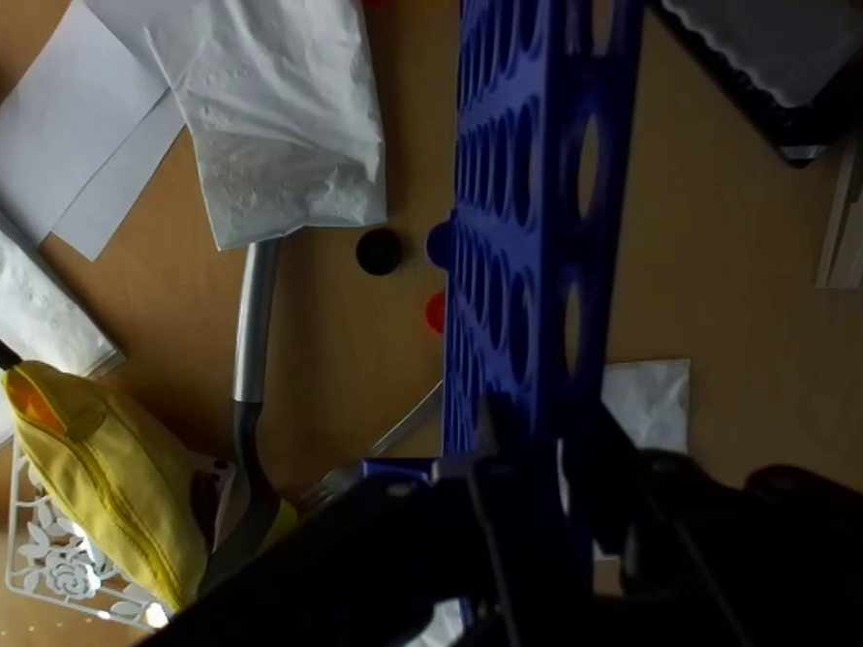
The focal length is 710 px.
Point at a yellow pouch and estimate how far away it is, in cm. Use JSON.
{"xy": [111, 479], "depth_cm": 48.1}
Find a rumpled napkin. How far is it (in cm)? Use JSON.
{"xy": [286, 137], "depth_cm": 45.3}
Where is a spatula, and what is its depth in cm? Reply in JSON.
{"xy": [256, 330], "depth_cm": 47.8}
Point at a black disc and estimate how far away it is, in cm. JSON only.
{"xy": [380, 253], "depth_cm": 47.3}
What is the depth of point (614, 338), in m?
0.495
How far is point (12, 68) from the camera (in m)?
0.464
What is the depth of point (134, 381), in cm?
52.9
